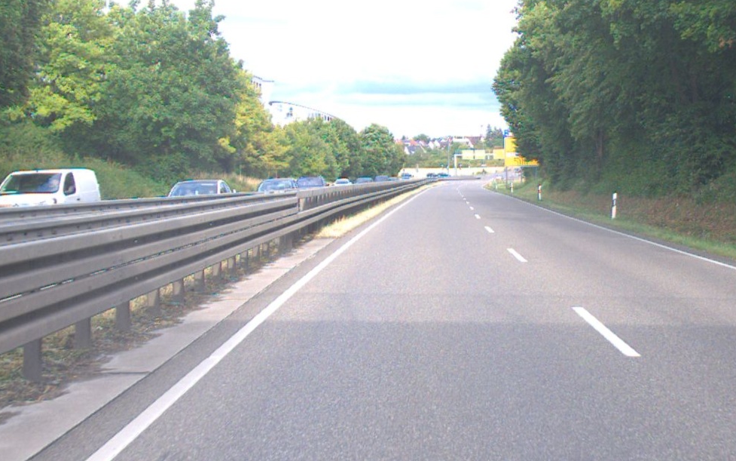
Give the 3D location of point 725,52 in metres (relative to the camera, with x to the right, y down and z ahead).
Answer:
(10.91, -5.18, 36.37)

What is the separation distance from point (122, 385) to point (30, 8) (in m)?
37.0

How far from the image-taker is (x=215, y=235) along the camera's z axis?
15055 millimetres

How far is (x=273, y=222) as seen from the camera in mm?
20814

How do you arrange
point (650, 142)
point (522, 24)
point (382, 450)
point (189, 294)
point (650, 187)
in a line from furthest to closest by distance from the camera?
point (522, 24)
point (650, 142)
point (650, 187)
point (189, 294)
point (382, 450)

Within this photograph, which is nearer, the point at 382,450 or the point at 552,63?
the point at 382,450

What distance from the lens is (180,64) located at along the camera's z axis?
75613 mm

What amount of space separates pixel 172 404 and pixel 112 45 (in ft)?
235

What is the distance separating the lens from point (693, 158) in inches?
1855

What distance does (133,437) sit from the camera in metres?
7.30

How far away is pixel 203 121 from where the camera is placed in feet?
243

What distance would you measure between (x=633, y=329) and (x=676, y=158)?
4030 centimetres

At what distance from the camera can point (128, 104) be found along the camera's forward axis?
7552 cm

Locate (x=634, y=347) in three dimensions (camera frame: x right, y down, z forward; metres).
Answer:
(2.40, 1.01, 10.88)

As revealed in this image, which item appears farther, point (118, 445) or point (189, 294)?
point (189, 294)

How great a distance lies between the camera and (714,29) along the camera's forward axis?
3158cm

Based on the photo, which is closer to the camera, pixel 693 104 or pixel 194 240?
pixel 194 240

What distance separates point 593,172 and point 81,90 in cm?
3250

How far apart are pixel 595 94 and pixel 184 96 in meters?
25.7

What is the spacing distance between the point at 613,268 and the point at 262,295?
7.01 meters

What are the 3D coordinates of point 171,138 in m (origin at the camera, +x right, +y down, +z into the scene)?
(-12.16, -5.48, 76.50)

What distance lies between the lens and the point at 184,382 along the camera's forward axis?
918 cm

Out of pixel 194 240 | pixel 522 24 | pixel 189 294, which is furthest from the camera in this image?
pixel 522 24
